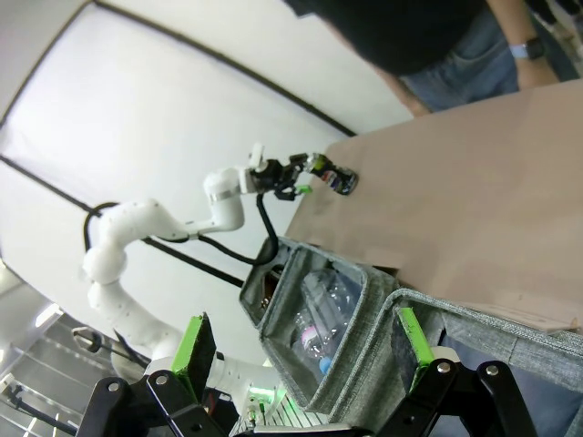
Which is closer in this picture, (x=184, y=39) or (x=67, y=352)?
(x=184, y=39)

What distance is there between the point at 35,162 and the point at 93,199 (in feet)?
1.195

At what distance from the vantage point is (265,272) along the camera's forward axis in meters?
0.972

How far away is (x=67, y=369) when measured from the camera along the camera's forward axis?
9.642 feet

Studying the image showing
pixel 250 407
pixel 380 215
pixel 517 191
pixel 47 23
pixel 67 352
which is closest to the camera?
pixel 517 191

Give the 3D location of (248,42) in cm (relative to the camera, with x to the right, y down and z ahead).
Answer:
(-23.4, -97.6, 157.4)

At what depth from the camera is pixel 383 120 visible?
67.70 inches

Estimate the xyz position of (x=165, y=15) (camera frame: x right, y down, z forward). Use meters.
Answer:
(-0.714, -1.184, 1.506)

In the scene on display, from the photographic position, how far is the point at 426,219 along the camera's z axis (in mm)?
506

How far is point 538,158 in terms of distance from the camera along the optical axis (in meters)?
0.335

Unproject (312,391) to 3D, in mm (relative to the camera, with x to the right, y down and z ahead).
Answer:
(34, 268, 489)

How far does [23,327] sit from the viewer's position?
2.778m

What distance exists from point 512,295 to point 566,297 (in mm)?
70

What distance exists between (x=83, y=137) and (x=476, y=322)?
169.4 centimetres

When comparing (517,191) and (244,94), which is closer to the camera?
(517,191)

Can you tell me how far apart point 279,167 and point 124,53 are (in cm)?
126.9

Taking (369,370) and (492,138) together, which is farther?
(492,138)

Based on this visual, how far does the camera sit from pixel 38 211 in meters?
1.337

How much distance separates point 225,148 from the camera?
167.1cm

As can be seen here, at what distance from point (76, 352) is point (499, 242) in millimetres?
4343

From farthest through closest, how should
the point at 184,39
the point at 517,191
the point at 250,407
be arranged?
1. the point at 184,39
2. the point at 250,407
3. the point at 517,191

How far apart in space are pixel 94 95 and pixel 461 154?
5.401 feet

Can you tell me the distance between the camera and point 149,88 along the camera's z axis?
59.66 inches
